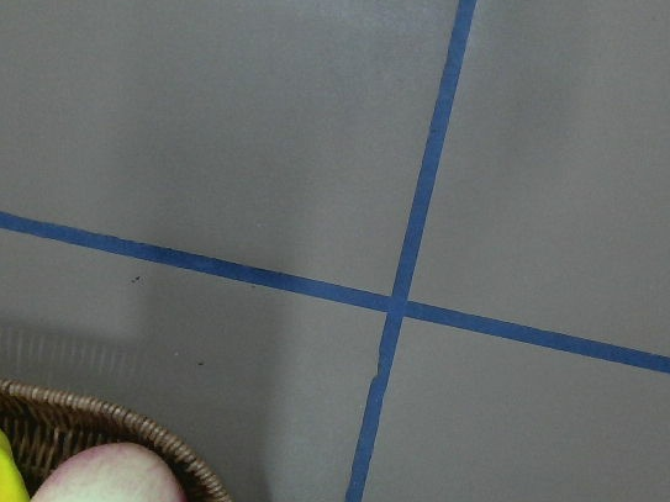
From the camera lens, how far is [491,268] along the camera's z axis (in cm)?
34.4

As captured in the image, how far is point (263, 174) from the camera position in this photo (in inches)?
13.66

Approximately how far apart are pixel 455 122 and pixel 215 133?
0.477 ft

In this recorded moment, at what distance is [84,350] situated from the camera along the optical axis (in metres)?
0.354

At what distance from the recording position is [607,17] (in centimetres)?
33.5

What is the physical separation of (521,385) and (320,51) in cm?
23.7

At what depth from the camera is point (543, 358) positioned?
0.346 m

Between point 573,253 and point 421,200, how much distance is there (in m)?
0.098

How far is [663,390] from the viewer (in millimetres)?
344

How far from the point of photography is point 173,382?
35.3 centimetres

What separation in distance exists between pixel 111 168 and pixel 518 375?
0.278 metres

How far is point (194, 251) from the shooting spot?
35.1cm

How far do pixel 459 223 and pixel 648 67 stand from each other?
147 mm

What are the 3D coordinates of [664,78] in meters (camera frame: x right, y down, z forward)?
(0.198, -0.104, 0.335)

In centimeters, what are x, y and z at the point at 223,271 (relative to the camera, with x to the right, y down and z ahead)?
(-6.8, 1.3, 35.0)

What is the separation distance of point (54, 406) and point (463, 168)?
0.266 m

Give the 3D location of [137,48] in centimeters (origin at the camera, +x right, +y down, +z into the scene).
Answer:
(-11.9, -12.2, 34.6)

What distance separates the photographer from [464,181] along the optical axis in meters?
0.342
